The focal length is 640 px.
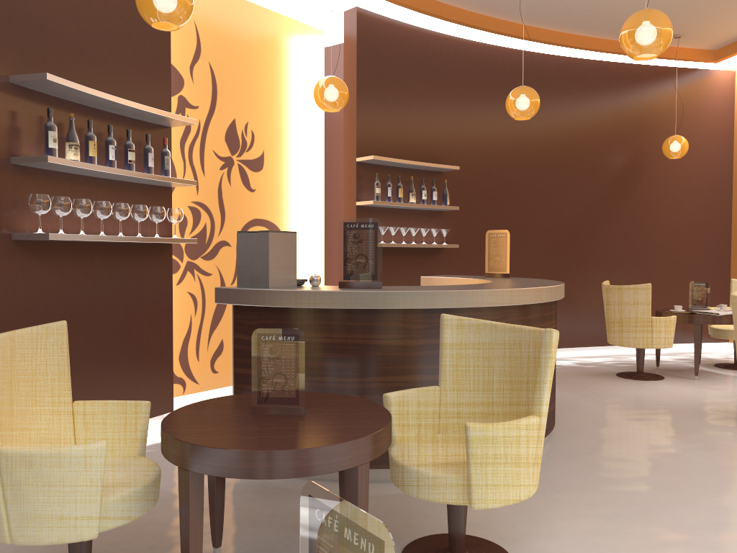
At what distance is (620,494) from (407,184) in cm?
425

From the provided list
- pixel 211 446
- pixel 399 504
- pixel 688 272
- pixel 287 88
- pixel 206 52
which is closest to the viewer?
pixel 211 446

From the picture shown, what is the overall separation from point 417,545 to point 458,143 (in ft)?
17.7

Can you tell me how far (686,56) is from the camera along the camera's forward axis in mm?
8330

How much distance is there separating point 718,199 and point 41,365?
28.6 ft

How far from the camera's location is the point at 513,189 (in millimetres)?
7823

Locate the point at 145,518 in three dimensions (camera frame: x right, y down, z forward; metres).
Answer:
(-1.09, 1.19, 3.13)

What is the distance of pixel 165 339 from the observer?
15.6ft

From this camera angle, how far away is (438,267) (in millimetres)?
7303

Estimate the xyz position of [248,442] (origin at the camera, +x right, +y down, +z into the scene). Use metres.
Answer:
(-0.40, 0.55, 2.11)

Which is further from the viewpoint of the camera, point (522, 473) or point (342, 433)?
point (522, 473)

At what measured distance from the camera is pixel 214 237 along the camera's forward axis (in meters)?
6.07

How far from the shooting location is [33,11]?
367 centimetres

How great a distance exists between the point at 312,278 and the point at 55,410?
1.73 metres

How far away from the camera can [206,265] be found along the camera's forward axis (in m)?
6.01

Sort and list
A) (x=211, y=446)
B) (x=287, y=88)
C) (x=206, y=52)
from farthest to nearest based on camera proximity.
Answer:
(x=287, y=88) → (x=206, y=52) → (x=211, y=446)

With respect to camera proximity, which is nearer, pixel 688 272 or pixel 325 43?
pixel 325 43

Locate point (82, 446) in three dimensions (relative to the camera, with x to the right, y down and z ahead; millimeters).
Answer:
(-936, 554, 2088)

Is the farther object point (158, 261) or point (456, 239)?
point (456, 239)

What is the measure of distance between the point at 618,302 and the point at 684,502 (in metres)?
3.50

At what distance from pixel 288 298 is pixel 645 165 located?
6.56 m

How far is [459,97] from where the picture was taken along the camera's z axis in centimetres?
739

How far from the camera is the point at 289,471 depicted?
6.69 feet
